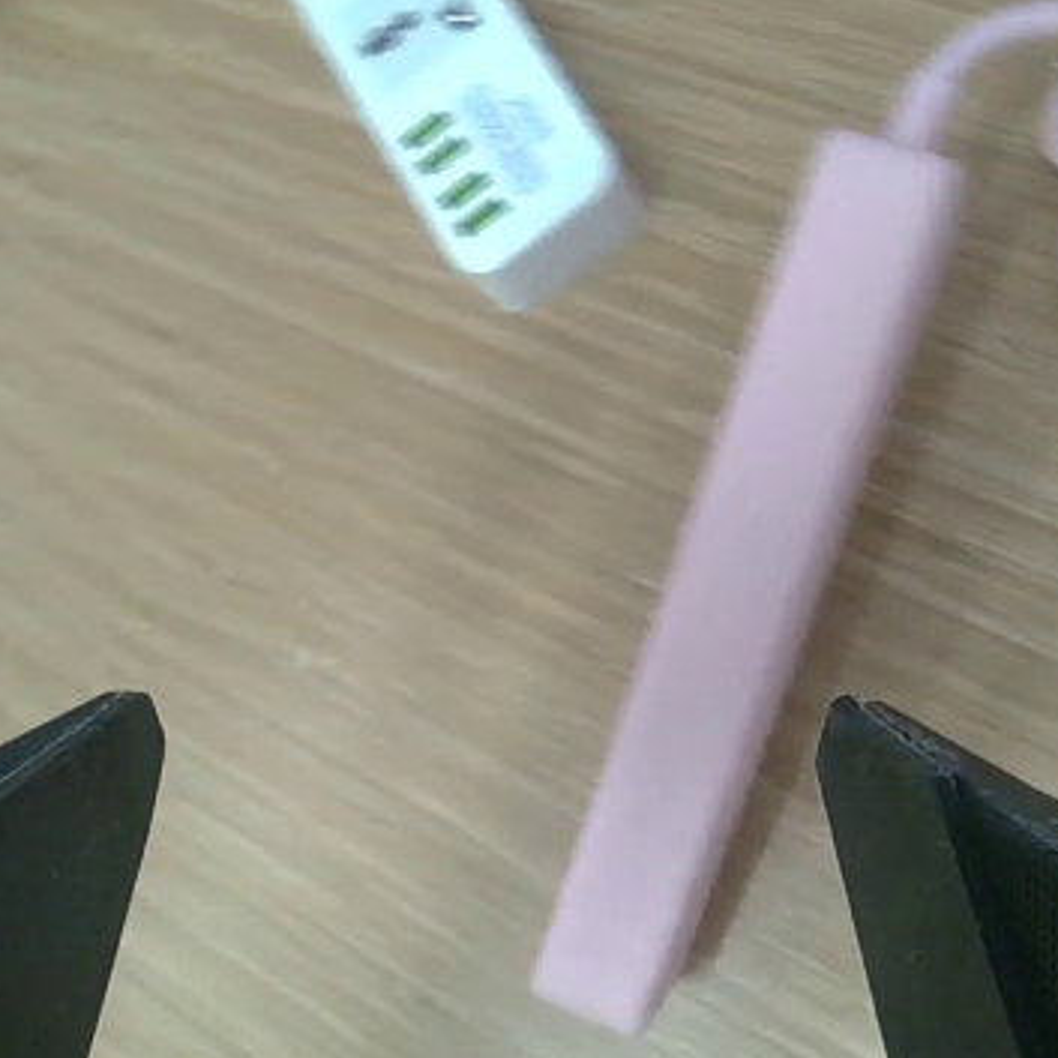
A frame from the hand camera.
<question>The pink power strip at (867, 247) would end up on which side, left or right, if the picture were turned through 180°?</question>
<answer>left</answer>
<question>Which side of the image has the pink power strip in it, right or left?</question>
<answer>right</answer>
